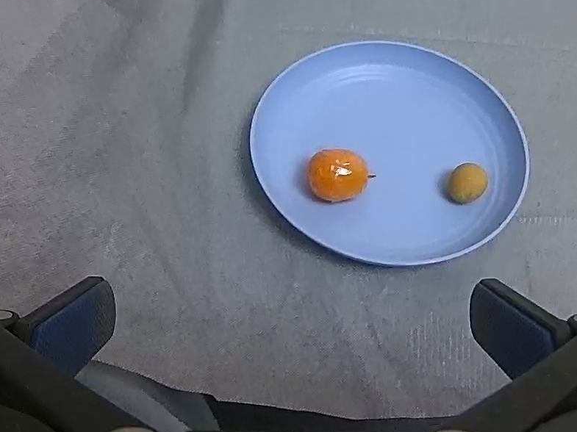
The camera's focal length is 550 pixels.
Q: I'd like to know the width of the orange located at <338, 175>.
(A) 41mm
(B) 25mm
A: (A) 41mm
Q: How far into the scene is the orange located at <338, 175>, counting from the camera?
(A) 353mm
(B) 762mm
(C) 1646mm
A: (A) 353mm
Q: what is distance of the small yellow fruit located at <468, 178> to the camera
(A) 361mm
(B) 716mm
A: (A) 361mm
